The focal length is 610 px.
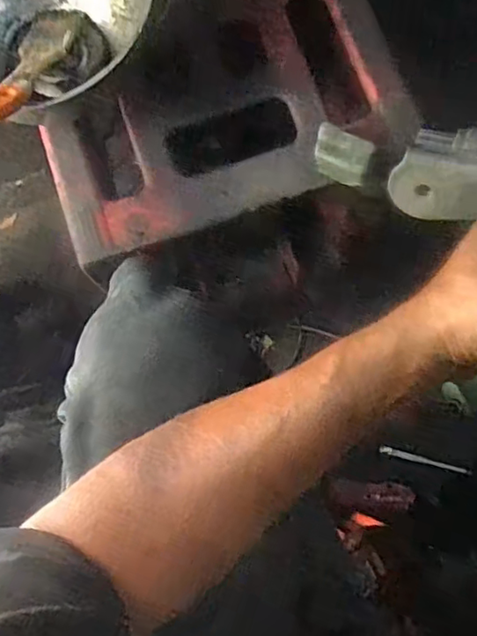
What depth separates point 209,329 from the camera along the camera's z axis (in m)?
0.433

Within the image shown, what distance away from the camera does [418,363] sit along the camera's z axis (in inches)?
12.49

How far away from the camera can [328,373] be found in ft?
1.049

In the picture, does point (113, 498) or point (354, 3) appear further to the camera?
point (354, 3)

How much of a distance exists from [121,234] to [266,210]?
119 mm

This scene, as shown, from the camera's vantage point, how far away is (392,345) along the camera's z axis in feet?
1.039

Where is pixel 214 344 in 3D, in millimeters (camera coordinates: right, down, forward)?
(-17, 19, 437)

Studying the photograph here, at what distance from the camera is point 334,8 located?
0.513m

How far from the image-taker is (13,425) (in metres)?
0.817

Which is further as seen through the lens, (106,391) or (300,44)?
(300,44)

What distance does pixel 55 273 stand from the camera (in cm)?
82.5

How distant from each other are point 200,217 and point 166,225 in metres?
0.028

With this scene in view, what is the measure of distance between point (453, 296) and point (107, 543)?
8.31 inches

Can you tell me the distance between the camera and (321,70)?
19.90 inches

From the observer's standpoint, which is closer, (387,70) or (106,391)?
(106,391)

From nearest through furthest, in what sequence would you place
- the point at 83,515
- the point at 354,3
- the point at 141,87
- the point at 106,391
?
the point at 83,515, the point at 106,391, the point at 141,87, the point at 354,3

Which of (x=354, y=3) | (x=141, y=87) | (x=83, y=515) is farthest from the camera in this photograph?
(x=354, y=3)

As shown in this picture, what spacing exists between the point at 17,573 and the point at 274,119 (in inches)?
14.73

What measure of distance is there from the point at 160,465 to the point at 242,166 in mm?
268

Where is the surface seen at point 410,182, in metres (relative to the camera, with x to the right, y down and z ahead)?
(0.076, -0.060, 0.268)

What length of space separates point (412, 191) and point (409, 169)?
1.2 cm

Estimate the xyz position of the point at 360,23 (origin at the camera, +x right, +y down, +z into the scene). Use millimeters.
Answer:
(105, -254, 514)

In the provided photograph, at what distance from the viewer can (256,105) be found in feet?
1.623
